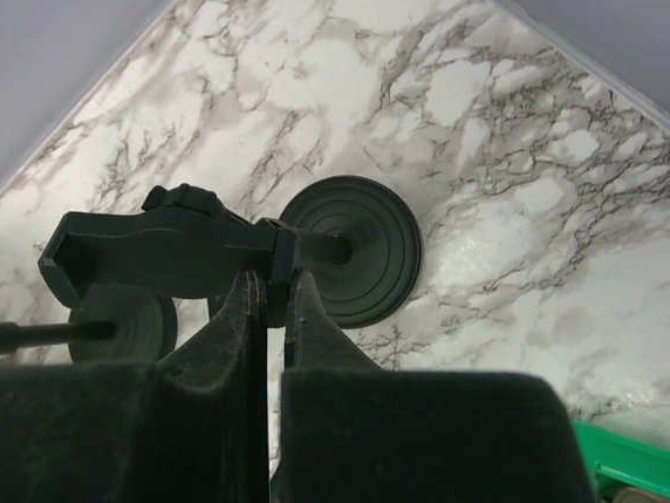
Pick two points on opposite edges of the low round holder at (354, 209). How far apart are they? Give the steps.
Physical size ≈ 10.6 cm
Opposite edges: (328, 178), (393, 311)
Apparent size = √((393 - 328)² + (311 - 178)²) = 148 px
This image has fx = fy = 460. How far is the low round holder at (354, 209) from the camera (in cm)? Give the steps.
Depth = focal length × physical size / apparent size = 460 × 10.6 / 148 = 32.9 cm
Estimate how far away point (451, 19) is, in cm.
36.8
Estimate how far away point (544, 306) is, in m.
0.31
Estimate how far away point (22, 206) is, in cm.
49.1
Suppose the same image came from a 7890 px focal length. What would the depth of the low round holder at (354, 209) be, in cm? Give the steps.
Depth = focal length × physical size / apparent size = 7890 × 10.6 / 148 = 565.1 cm
